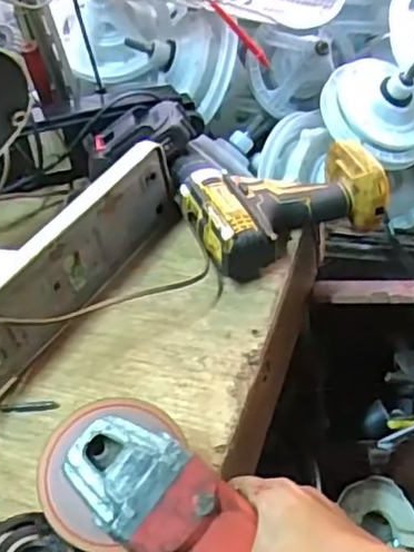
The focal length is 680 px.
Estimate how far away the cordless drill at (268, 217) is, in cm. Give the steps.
Edge pixels: (198, 236), (377, 160)
Real span ≈ 19.3 cm
Span in the image = √((377 - 198)² + (236 - 160)²) = 194 px
Distance from the camera = focal length × real span / span in the image = 680 × 19.3 / 194 = 67.6 cm
